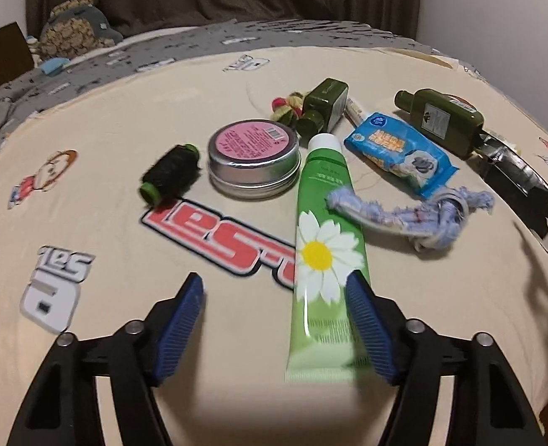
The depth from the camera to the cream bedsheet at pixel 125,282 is 132mm.
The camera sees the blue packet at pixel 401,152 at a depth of 179mm.
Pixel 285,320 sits 121mm from the camera.
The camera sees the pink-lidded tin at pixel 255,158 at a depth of 161mm.
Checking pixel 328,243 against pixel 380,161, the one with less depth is pixel 328,243.
